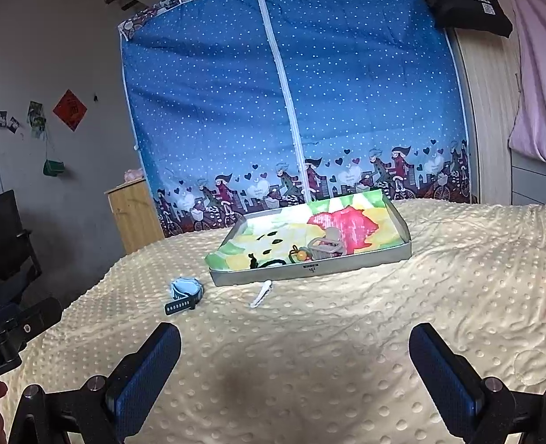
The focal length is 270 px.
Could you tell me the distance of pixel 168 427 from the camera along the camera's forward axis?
0.199 metres

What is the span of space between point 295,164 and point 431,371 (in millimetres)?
1041

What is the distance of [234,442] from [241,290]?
0.262 metres

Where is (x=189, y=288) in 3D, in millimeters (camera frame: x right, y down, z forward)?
(-145, 111, 439)

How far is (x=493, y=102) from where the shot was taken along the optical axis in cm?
86.6

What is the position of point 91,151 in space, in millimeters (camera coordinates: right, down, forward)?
(-1735, -704, 2099)

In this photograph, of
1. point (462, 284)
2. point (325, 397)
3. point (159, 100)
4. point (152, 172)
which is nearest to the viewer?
point (325, 397)

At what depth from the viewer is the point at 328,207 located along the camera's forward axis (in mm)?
623

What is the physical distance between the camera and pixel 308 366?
24.8 centimetres

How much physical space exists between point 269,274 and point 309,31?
990 millimetres

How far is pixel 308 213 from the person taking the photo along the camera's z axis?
0.635 metres

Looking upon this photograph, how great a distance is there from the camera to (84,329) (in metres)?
0.378

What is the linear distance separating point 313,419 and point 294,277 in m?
0.251

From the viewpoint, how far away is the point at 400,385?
19.6cm

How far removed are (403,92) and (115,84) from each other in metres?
2.838

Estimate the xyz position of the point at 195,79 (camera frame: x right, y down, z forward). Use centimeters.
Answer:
(-35.6, -64.8, 106.9)

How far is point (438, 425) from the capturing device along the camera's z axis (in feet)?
0.476

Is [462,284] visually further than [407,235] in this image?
No

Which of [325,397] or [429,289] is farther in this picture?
[429,289]

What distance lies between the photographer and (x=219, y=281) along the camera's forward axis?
46.2 cm

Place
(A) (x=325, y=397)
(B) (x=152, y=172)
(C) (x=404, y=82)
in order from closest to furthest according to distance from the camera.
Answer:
(A) (x=325, y=397), (C) (x=404, y=82), (B) (x=152, y=172)

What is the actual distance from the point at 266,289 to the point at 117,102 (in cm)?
293.9

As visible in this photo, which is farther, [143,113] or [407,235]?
[143,113]
